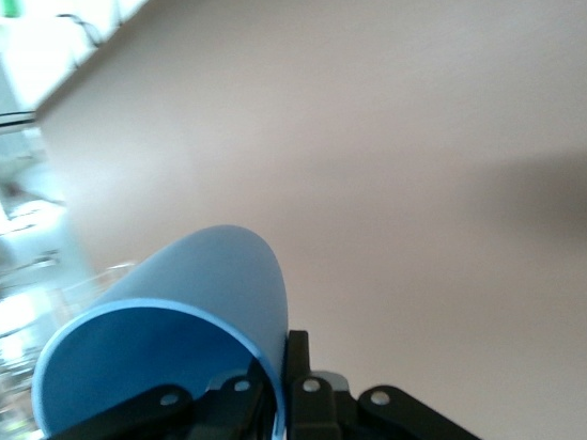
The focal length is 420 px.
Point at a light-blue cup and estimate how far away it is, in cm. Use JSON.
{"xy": [199, 310], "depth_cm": 11.0}
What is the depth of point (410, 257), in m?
0.46
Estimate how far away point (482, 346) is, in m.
0.44
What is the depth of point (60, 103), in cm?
99.8
